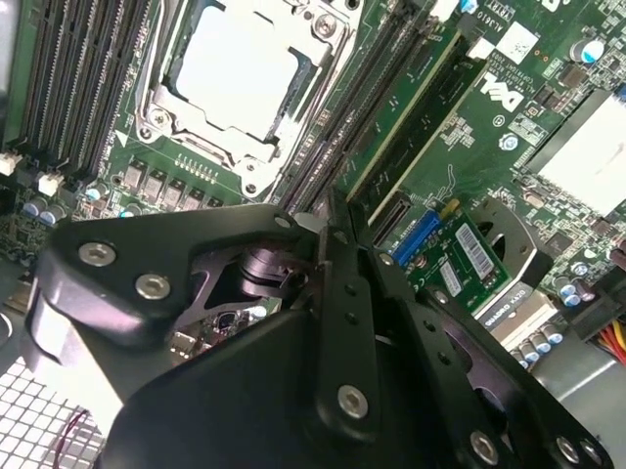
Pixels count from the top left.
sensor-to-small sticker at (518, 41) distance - 6.2 inches
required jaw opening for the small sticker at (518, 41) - 0.5 inches
